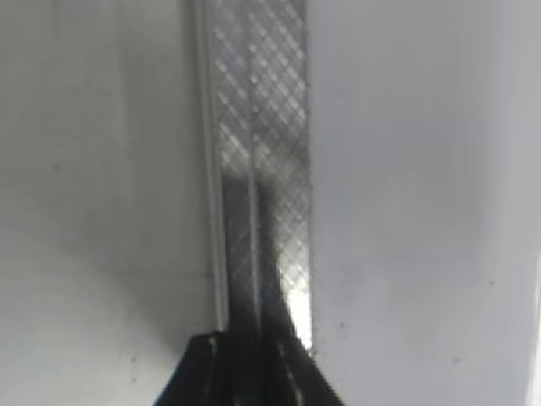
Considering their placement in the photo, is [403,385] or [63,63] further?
[403,385]

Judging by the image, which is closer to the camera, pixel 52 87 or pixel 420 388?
pixel 52 87

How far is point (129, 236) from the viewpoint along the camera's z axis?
0.116 meters

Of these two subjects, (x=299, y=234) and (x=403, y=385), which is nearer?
(x=299, y=234)

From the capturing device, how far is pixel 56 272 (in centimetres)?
11.5

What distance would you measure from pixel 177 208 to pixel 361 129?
0.035 metres

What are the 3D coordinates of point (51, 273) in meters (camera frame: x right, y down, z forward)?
(-0.039, 0.013, 0.115)

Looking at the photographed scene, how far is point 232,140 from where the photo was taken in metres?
0.105

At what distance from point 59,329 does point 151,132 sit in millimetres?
40

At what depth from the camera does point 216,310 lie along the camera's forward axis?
0.401 feet

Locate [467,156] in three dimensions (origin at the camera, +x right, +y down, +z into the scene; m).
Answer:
(0.035, -0.008, 0.122)

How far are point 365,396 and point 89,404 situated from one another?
5.4cm

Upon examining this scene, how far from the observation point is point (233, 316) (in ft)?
0.360

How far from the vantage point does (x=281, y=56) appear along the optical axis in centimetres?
10.6

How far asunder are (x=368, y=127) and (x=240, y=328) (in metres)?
0.041

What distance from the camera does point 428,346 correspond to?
0.132m

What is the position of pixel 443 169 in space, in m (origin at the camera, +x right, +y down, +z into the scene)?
(0.031, -0.006, 0.122)

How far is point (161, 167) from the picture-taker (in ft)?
0.372

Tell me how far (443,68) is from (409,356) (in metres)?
0.056

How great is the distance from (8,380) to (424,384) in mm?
81

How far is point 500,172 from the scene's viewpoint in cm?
12.5
